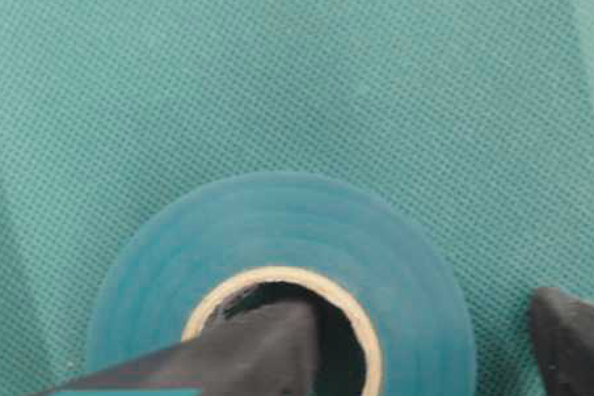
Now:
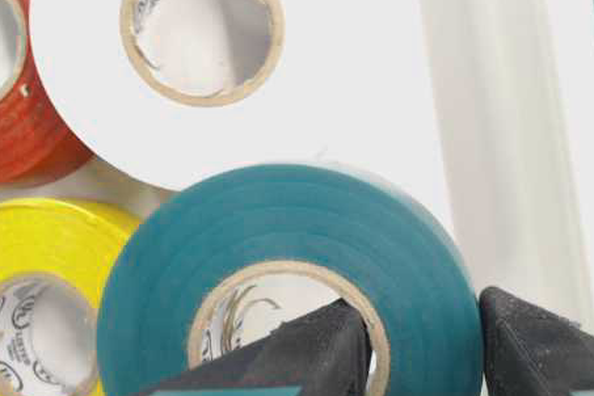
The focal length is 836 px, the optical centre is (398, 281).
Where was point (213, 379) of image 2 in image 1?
on the gripper
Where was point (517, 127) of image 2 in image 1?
out of view
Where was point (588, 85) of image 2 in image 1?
out of view
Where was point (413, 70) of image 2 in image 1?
out of view
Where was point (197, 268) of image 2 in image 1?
moved
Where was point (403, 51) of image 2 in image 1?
out of view
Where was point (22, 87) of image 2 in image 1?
out of view
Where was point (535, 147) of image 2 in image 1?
out of view
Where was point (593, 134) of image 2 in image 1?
out of view
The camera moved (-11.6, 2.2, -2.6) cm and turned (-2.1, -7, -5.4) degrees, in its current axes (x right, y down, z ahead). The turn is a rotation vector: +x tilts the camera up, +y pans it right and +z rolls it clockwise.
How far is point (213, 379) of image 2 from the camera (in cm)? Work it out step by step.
In image 1: it moves with the camera, so can't triangulate
Depth by eye ≈ 10.8 cm
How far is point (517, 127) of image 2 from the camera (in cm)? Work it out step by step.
In image 1: out of view, so can't triangulate
Depth by eye ≈ 20.0 cm
